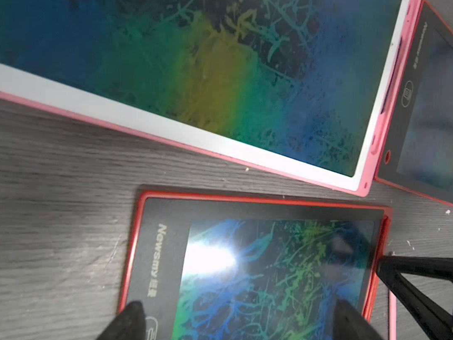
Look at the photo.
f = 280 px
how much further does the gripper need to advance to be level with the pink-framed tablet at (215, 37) about 8.9 cm
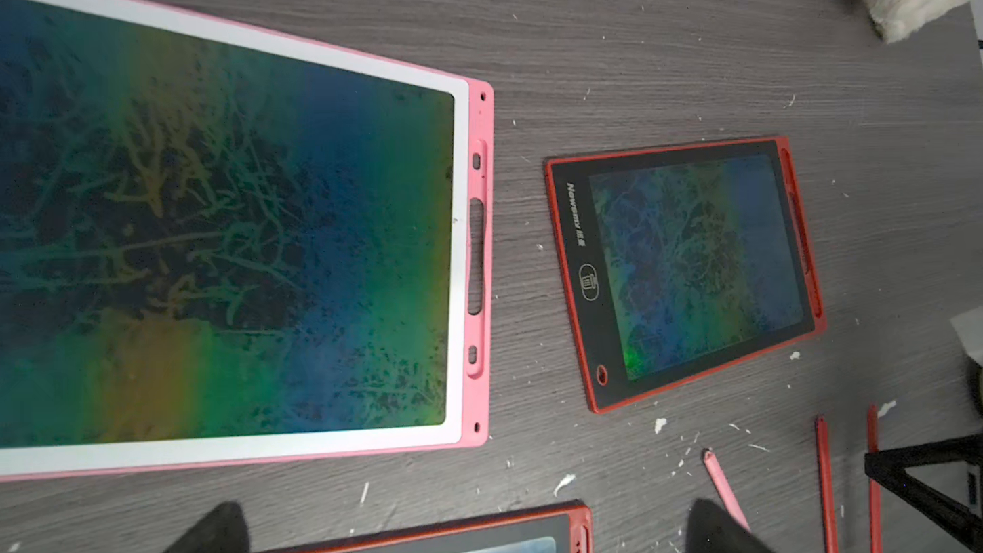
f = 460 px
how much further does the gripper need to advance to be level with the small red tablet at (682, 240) about 21.9 cm
